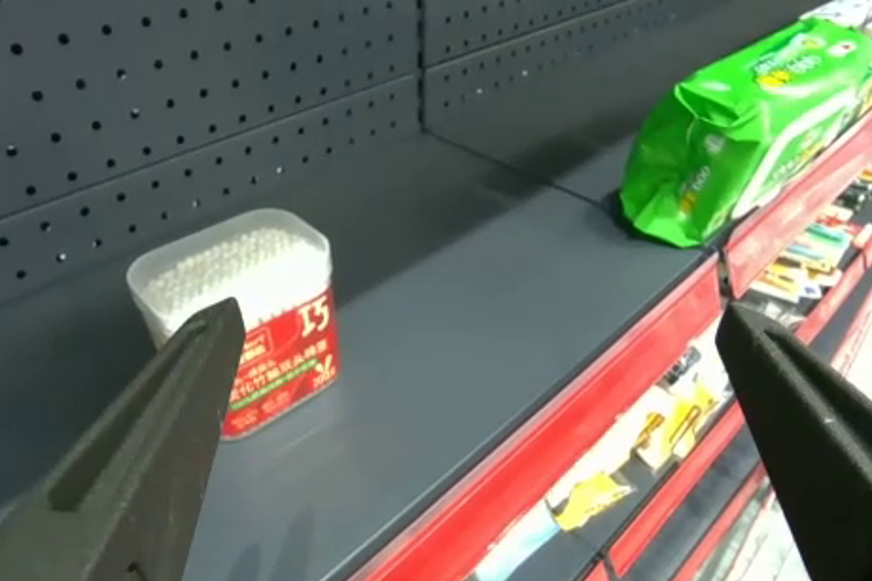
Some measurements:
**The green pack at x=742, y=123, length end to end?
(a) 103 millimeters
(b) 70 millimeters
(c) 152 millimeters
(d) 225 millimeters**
d

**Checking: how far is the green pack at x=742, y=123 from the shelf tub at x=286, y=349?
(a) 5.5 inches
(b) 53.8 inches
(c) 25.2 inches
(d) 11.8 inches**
d

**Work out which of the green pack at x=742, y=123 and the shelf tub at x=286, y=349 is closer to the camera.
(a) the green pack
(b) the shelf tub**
b

